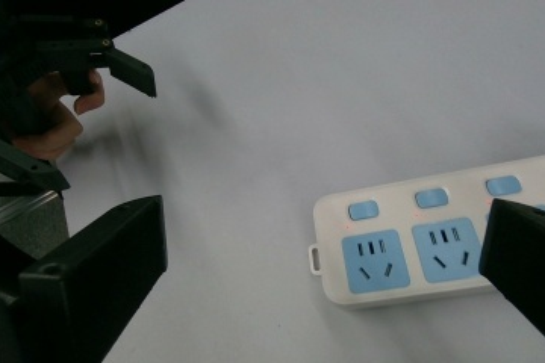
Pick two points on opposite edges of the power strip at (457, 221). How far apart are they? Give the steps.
Actual span: about 7.1 cm
Opposite edges: (449, 174), (471, 292)
Span in pixels = sqrt((471 - 449)^2 + (292 - 174)^2) = 120 px
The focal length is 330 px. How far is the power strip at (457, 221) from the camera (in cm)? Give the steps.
Depth = focal length * actual span / span in pixels = 330 * 7.1 / 120 = 19.5 cm
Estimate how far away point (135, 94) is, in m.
0.369
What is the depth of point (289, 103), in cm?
30.5
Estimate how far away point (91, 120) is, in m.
0.366
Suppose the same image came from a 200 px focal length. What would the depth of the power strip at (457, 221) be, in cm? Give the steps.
Depth = focal length * actual span / span in pixels = 200 * 7.1 / 120 = 11.8 cm
